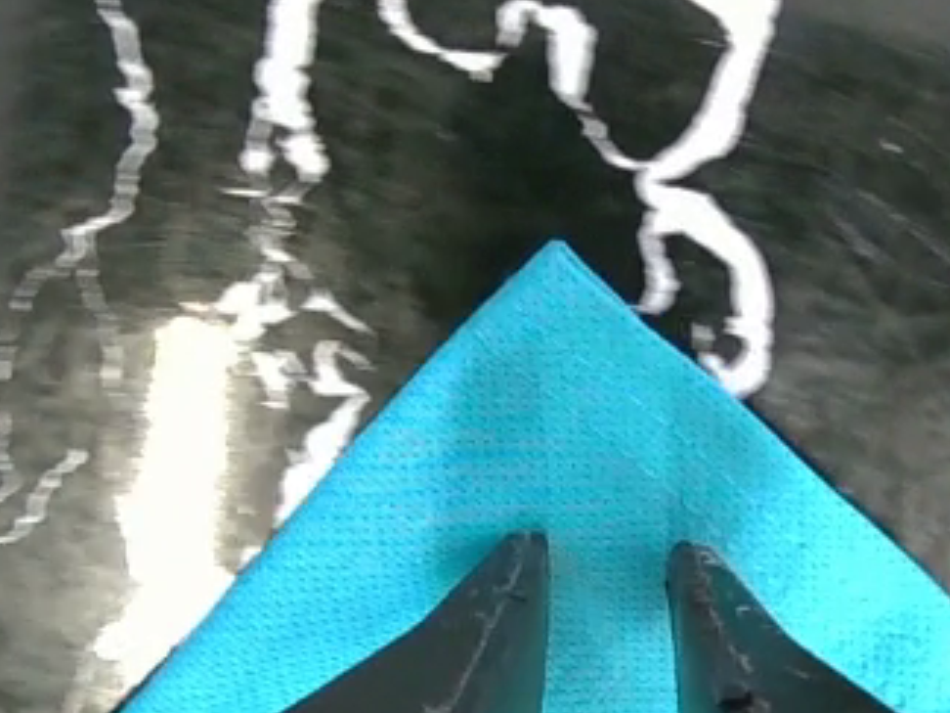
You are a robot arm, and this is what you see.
[request] Along the gripper's axis, how far is the teal fabric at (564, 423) ahead of the jaws (mm)? Answer in JSON.
[reply] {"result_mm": 12}
[request] What's the sideways correction so the jaws line up with the teal fabric (mm)? Answer in JSON. Use signs: + is right.
[reply] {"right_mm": -5}
